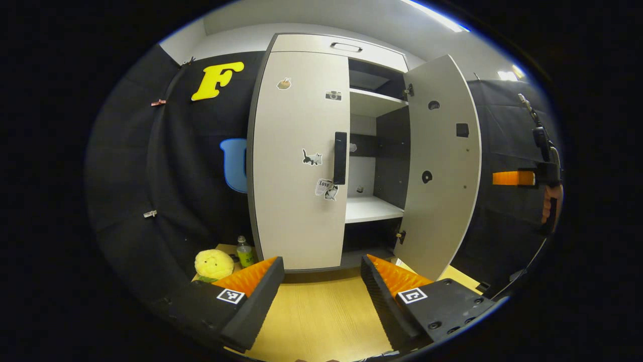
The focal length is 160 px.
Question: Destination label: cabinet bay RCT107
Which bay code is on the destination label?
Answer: RCT107

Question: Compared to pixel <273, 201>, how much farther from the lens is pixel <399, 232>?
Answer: Roughly 0.136 metres

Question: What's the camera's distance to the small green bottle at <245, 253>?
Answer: Roughly 0.531 metres

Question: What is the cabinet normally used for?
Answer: storing things

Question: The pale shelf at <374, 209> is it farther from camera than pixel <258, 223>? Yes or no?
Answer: Yes

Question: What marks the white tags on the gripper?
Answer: black square marker patterns

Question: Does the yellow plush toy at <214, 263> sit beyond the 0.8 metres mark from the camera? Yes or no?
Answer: No

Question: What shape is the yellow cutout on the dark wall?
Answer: It is shaped like a capital letter F.

